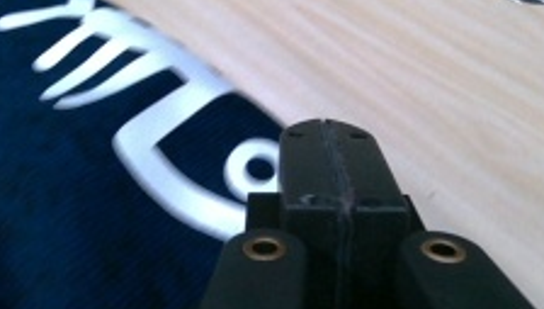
Is the spot at pixel [142, 15] farther from the camera than the logo at [156, 125], or is it the other way around?
A: the logo at [156, 125]
B: the spot at pixel [142, 15]
-> B
what is distance between the spot at pixel [142, 15] and the logo at [156, 125]
A: 0.04 m
B: 0.06 m
C: 0.03 m
D: 0.09 m
-> D
Range to the spot at pixel [297, 20]?
A: 0.10 m
B: 0.23 m
C: 0.15 m
D: 0.35 m
-> B
Distance, the spot at pixel [394, 8] to the spot at pixel [52, 25]?
A: 0.07 m
B: 0.04 m
C: 0.14 m
-> C
Estimate depth: the spot at pixel [494, 98].
A: 0.31 m
B: 0.21 m
-> B
The spot at pixel [525, 122] is how far from the camera?
A: 0.20 m
B: 0.09 m
C: 0.13 m
-> A
